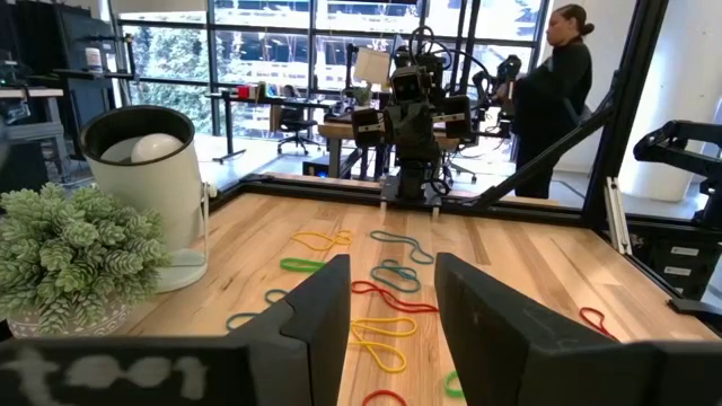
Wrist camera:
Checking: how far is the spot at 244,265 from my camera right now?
49.8 cm
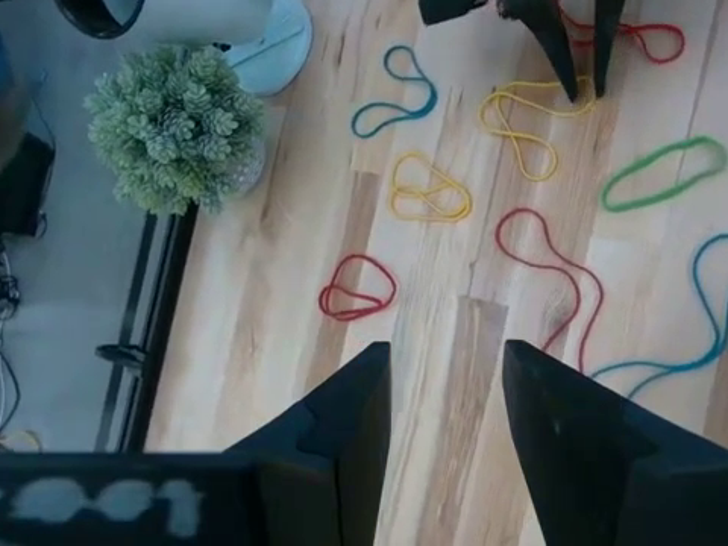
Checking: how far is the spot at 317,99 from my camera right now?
47.1 cm
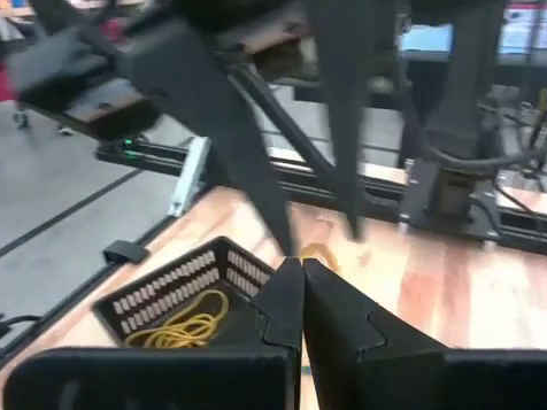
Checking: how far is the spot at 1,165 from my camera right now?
253.4 cm
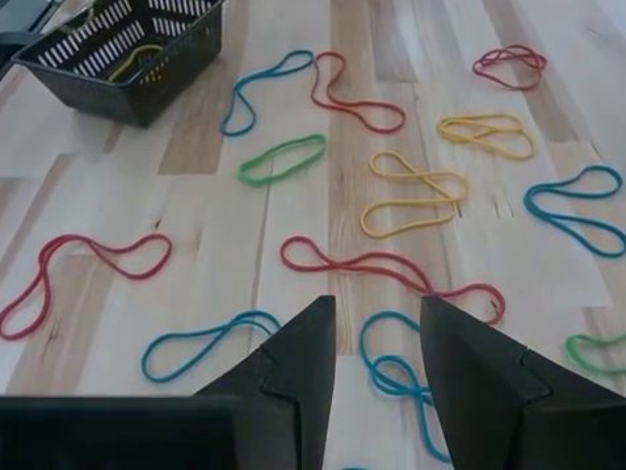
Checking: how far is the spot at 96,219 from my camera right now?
31.3 cm
